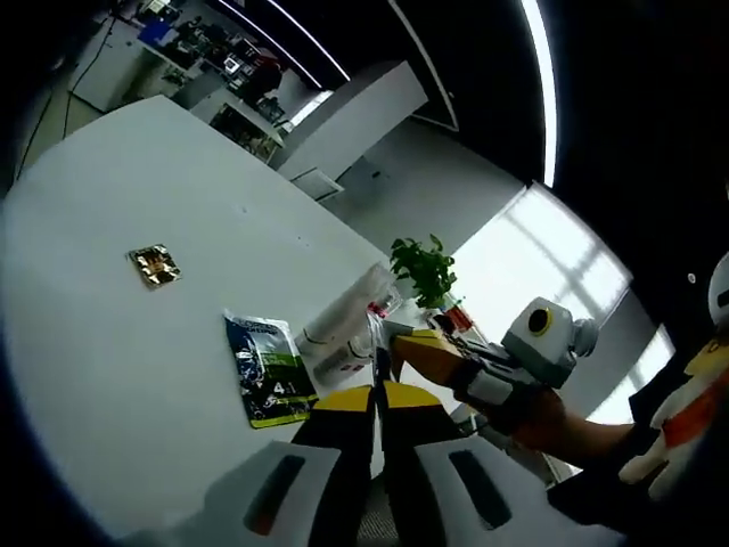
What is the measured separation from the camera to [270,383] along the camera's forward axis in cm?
25.8

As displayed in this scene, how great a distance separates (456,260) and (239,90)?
4.276 m

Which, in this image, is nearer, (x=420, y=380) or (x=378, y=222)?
(x=420, y=380)

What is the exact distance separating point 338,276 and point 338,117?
2514mm

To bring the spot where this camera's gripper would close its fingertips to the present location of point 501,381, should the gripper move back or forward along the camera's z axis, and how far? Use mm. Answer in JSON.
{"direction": "forward", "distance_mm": 20}

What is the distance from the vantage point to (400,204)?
3.120m

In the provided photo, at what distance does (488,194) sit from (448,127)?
4.315ft

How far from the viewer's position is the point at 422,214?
2.943 metres

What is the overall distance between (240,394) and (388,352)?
18.6cm

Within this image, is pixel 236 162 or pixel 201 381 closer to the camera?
pixel 201 381

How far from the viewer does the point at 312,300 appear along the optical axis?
50.3cm

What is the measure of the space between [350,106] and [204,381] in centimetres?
301.0

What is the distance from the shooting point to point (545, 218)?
2.196 metres

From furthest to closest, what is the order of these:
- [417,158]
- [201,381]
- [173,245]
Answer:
[417,158] → [173,245] → [201,381]

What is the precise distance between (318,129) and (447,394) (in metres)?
2.838

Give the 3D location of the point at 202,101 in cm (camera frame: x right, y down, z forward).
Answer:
(-138.3, -140.6, 123.2)

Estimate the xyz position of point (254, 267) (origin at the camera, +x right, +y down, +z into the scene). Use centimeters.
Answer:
(-21.4, -1.0, 41.1)

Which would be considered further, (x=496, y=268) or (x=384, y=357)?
(x=496, y=268)

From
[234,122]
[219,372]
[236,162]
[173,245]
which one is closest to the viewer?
[219,372]

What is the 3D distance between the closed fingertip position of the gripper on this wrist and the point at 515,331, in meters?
0.169

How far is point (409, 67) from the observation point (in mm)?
2197

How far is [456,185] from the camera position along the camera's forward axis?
2.838m

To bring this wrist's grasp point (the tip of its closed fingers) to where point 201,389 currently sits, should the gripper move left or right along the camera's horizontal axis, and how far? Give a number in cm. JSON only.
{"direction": "left", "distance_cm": 16.9}

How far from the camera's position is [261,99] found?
288.7 centimetres

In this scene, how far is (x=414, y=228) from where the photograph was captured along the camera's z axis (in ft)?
9.640

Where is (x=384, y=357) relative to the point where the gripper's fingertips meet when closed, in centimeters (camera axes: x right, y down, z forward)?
(1.1, 0.0, 1.3)

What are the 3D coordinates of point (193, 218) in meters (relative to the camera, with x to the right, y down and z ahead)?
(-0.318, -0.098, 0.340)
